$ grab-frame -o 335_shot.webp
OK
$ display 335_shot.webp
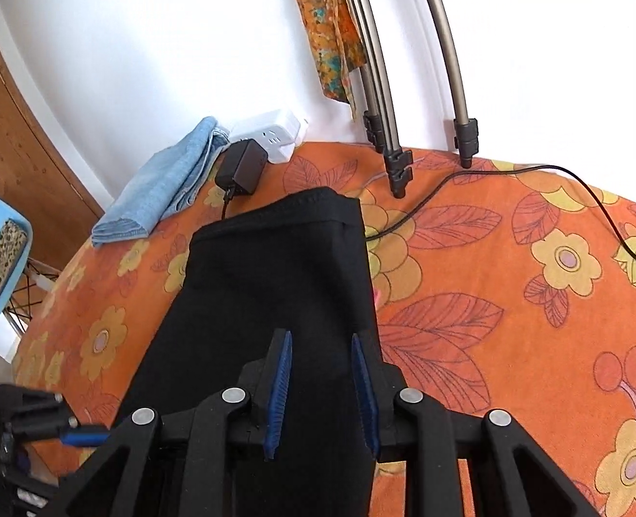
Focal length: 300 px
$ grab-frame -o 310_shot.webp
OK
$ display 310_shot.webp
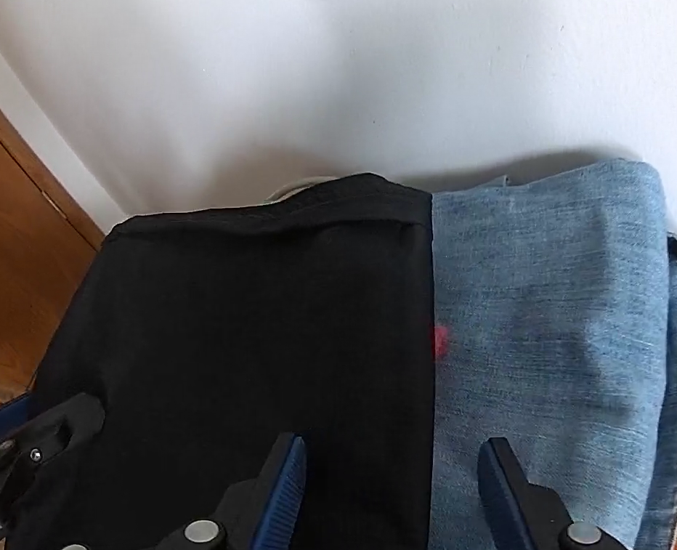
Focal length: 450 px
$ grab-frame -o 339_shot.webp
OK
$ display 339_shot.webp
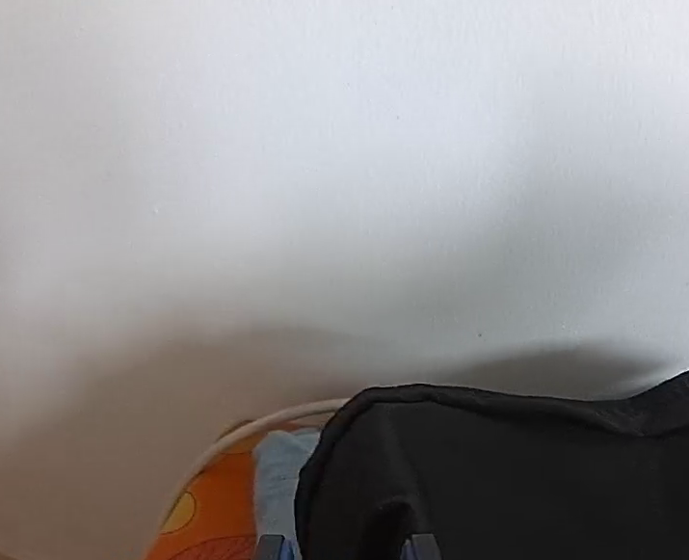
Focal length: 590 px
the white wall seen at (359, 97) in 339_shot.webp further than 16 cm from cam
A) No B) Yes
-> B
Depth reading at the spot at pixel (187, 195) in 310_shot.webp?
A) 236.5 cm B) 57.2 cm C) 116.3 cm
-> B
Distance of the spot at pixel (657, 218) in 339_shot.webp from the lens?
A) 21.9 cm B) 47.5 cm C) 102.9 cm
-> A
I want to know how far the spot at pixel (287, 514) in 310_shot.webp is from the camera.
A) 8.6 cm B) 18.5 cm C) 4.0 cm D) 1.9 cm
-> A
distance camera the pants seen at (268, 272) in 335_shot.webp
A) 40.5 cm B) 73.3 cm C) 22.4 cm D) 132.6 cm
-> C
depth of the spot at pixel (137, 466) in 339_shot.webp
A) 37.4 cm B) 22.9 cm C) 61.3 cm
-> A
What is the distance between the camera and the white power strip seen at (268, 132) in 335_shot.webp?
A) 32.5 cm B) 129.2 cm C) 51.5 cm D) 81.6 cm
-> A
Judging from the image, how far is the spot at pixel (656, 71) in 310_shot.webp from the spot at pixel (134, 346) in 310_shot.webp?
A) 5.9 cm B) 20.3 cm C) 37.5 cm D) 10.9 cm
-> B
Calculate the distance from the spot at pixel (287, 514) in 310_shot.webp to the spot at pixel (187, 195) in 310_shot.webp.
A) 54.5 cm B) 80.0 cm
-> A
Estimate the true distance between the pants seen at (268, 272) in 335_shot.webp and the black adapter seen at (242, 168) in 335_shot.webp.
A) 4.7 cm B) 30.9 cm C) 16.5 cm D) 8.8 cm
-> C
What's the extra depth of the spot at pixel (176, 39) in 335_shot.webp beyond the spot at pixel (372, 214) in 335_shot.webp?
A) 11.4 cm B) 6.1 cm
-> B
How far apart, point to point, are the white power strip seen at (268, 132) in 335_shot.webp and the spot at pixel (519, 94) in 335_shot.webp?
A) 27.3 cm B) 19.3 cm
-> A
